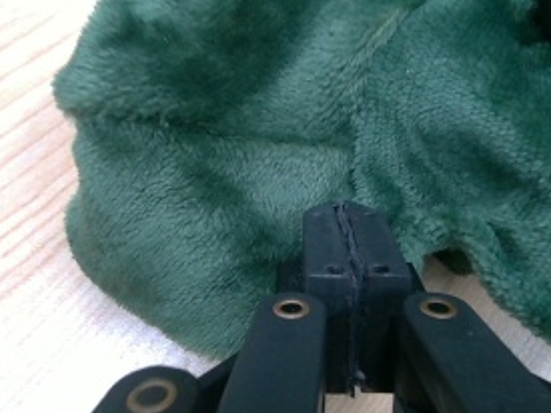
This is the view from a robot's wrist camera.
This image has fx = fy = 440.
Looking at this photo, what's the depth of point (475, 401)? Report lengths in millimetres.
Point (475, 401) sits about 50 mm away.
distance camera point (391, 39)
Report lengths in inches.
4.7 in, roughly.
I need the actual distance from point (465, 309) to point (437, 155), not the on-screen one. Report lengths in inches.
My estimate is 2.2 in.
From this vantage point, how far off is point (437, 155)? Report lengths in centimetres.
That's 11.4 cm.
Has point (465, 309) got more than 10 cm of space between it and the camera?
No
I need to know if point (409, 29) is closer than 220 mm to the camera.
Yes
